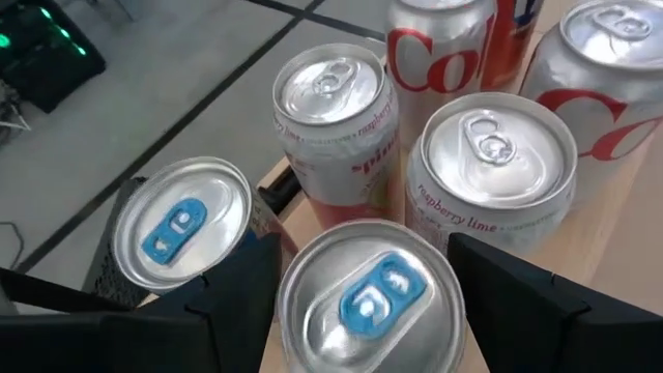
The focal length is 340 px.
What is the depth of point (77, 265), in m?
1.345
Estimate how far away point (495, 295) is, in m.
0.080
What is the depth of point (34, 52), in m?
2.133
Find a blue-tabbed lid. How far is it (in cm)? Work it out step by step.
Position in the image: (380, 295)
Edge pixels: (348, 330), (411, 267)
Apparent size = √((411 − 348)² + (330 − 267)²) = 89 px
Real size ≈ 2.2 cm
Depth = focal length × real size / apparent size = 340 × 2.2 / 89 = 8.4 cm
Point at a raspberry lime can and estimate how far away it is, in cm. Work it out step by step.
Position in the image: (335, 96)
Edge pixels: (281, 143), (397, 125)
Apparent size = √((397 − 281)² + (143 − 125)²) = 117 px
Real size ≈ 5.8 cm
Depth = focal length × real size / apparent size = 340 × 5.8 / 117 = 16.9 cm
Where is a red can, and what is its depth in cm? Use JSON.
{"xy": [512, 34], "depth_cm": 24.9}
